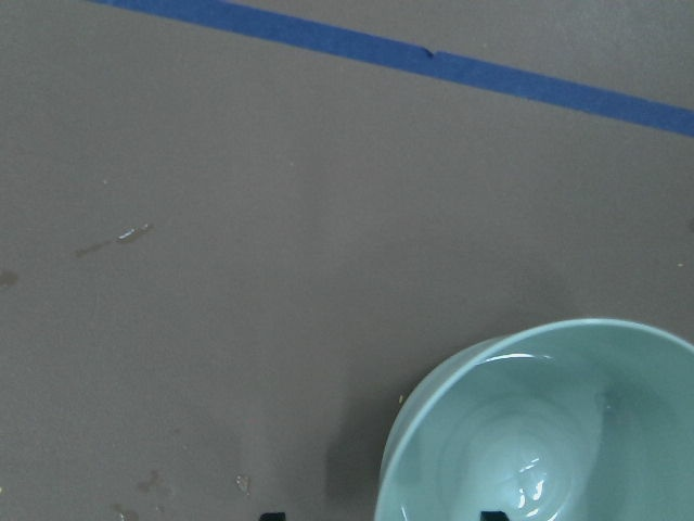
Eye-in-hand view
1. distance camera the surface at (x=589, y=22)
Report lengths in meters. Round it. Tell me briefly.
The depth of the surface at (x=589, y=22) is 0.18 m.
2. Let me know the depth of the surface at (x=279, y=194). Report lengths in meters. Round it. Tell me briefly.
The z-distance from the camera to the surface at (x=279, y=194) is 0.17 m.
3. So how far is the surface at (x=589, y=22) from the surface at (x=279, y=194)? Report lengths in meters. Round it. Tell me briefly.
The surface at (x=279, y=194) lies at a distance from the surface at (x=589, y=22) of about 0.13 m.
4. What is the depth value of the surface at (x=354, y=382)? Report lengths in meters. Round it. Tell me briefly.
Looking through the camera, the surface at (x=354, y=382) is about 0.18 m away.
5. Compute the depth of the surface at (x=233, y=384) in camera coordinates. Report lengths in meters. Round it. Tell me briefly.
From the viewpoint of this photo, the surface at (x=233, y=384) is 0.17 m away.
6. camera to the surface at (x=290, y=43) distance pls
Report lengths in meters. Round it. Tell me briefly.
The estimated depth of the surface at (x=290, y=43) from the camera is 0.17 m.
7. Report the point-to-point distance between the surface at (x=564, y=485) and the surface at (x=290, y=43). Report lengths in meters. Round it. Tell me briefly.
The distance from the surface at (x=564, y=485) to the surface at (x=290, y=43) is 0.18 m.
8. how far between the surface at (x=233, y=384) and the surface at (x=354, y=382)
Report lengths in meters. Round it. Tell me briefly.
As the crow flies, the surface at (x=233, y=384) to the surface at (x=354, y=382) is 0.04 m.
